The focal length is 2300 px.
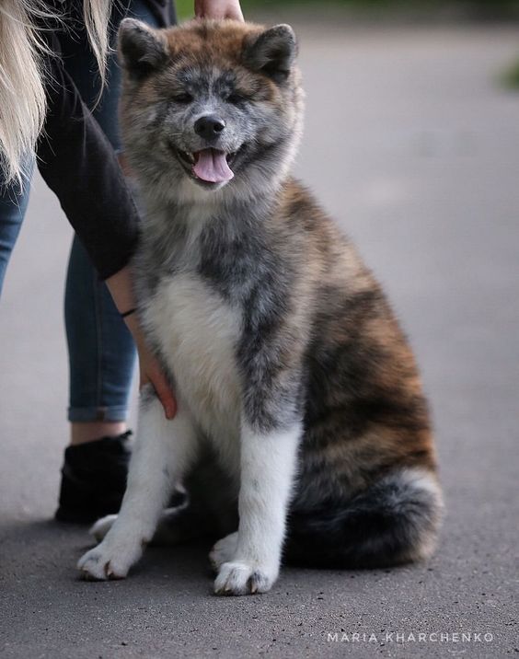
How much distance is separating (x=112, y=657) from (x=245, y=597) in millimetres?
858

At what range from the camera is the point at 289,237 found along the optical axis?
6.52m

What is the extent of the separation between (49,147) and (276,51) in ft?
2.26

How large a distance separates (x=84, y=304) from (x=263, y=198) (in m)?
1.30

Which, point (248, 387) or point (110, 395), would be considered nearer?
point (248, 387)

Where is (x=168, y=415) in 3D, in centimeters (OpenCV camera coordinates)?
(-26, 25, 666)

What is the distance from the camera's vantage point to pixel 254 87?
634 centimetres

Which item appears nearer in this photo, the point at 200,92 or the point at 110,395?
the point at 200,92

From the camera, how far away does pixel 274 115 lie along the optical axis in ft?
21.0

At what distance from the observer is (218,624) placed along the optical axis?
228 inches

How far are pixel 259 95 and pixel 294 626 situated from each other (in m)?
1.50

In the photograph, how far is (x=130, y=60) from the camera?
6453 millimetres

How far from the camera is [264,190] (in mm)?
6531

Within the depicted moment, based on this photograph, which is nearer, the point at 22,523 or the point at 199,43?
the point at 199,43

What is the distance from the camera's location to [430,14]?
57.6m

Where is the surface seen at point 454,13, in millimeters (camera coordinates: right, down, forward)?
(4878, -7923, 57687)

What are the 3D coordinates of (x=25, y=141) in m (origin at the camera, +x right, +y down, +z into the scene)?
(-0.64, -0.51, 6.28)

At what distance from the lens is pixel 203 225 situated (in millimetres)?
6480

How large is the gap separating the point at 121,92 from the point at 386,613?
1735mm

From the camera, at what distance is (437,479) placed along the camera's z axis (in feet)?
22.9

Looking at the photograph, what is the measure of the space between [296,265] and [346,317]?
1.06ft
